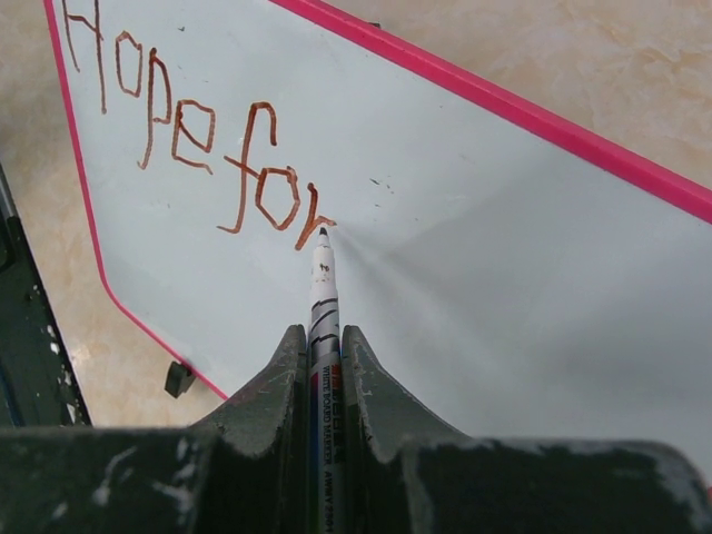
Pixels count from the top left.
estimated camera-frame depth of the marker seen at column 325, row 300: 5.9 inches.
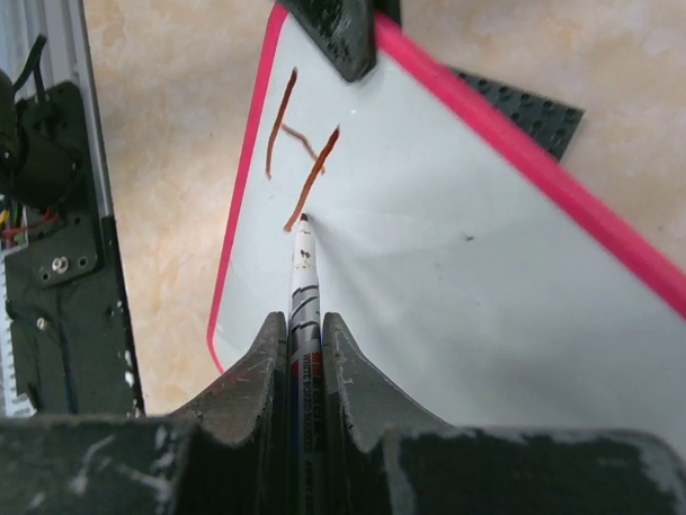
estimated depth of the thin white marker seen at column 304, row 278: 6.1 inches.
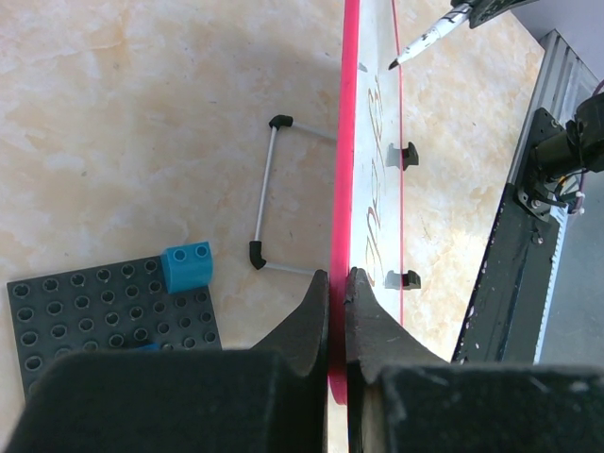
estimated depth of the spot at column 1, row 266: 11.7 inches.
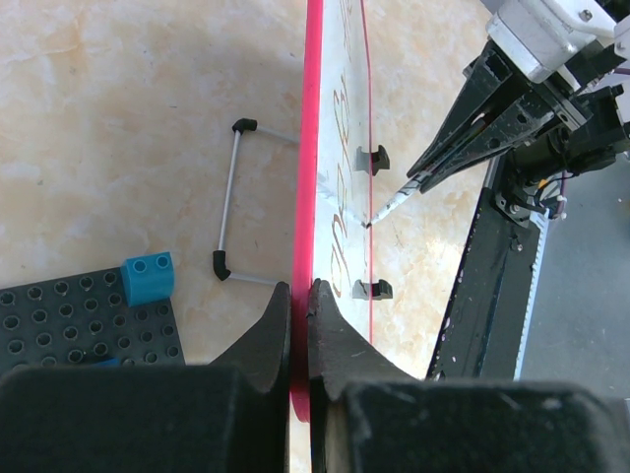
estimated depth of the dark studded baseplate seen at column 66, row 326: 11.3 inches.
